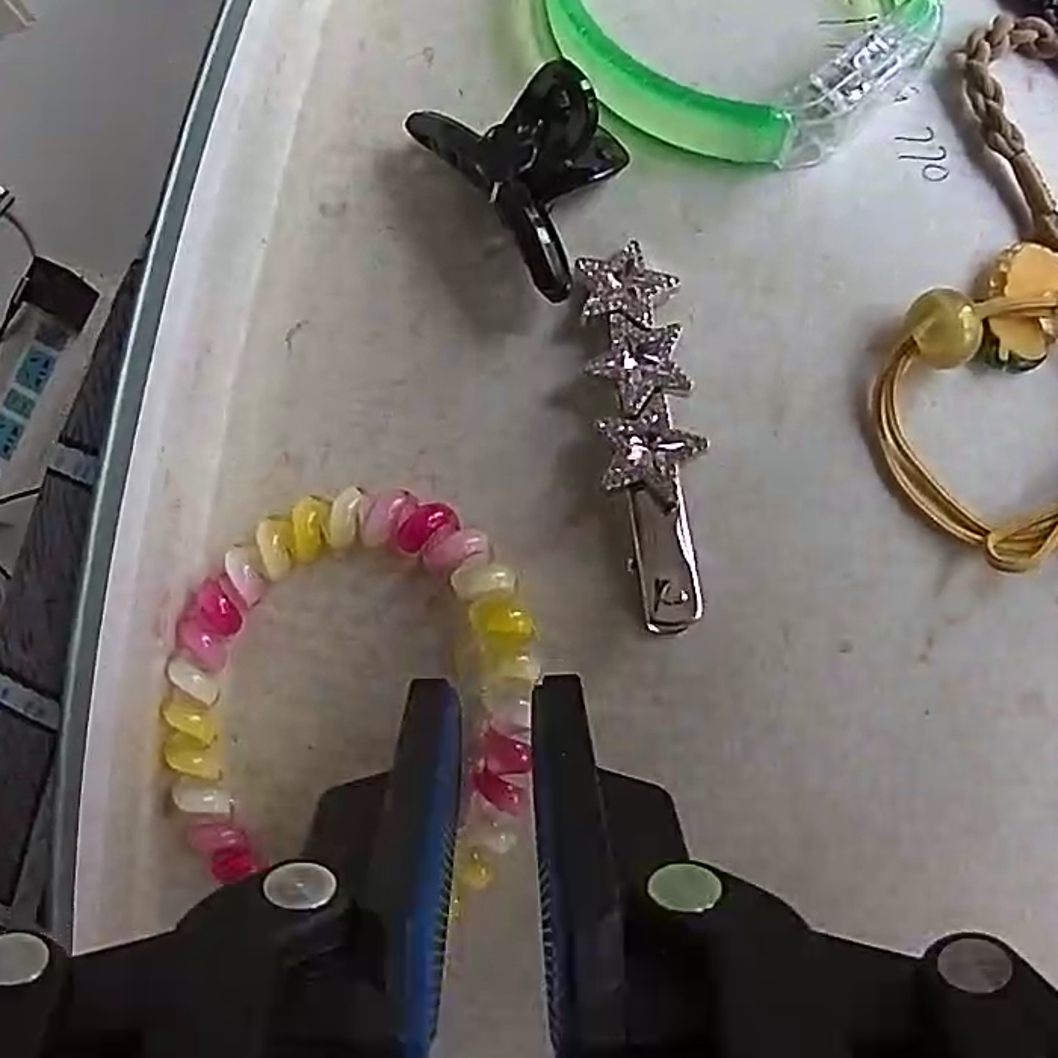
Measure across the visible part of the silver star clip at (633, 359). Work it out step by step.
Actual size ≈ 1.5 cm
Edges: (624, 317), (644, 407)
Size in the image = √((644 − 624)² + (407 − 317)²) = 92 px
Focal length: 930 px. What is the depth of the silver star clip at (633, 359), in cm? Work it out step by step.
Distance from the camera = focal length × actual size ÷ size in the image = 930 × 1.5 ÷ 92 = 15.2 cm
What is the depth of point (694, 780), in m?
0.141
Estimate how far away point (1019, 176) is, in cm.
15.1
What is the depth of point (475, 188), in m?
0.162
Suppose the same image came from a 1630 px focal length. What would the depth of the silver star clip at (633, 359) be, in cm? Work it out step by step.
Distance from the camera = focal length × actual size ÷ size in the image = 1630 × 1.5 ÷ 92 = 26.6 cm
